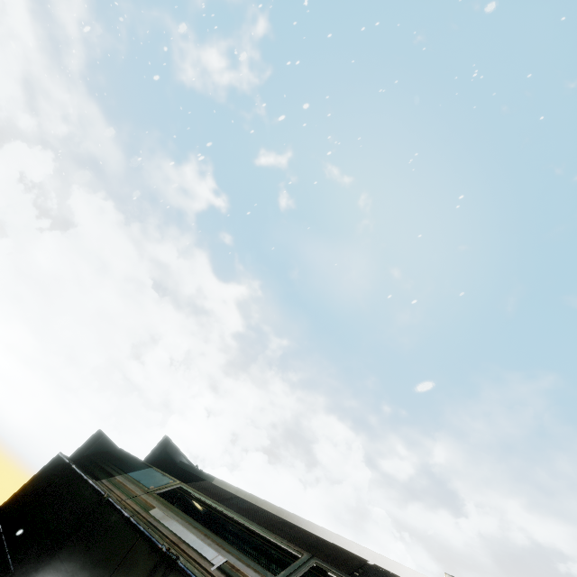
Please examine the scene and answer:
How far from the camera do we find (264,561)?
8.23 m

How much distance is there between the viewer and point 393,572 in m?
5.04

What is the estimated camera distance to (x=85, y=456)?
310 inches

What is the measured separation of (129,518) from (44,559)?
5.31 feet

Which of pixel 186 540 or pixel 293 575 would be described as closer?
pixel 293 575

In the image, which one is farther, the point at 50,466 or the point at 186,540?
the point at 50,466

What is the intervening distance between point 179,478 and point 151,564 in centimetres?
498

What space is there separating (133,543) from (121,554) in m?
0.19

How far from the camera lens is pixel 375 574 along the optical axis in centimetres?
477

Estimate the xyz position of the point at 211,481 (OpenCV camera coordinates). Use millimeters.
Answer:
(-2284, 5729, 8547)

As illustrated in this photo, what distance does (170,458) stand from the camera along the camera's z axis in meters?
9.73

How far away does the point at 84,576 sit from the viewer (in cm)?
412

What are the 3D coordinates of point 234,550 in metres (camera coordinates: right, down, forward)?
(-0.77, 3.78, 4.17)

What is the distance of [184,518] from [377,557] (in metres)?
3.59

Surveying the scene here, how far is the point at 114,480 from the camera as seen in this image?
21.1 feet

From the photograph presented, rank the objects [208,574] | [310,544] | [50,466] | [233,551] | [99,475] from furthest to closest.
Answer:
[50,466] > [99,475] > [310,544] > [233,551] > [208,574]

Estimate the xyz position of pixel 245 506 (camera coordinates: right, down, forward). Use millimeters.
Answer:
(-1023, 5200, 6891)

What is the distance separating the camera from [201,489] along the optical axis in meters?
7.64

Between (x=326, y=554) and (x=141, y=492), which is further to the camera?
(x=141, y=492)

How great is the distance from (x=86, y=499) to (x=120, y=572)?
227 centimetres

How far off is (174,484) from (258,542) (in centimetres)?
411

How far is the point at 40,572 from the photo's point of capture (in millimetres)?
4555

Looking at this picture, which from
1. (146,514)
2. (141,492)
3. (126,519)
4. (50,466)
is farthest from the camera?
(50,466)
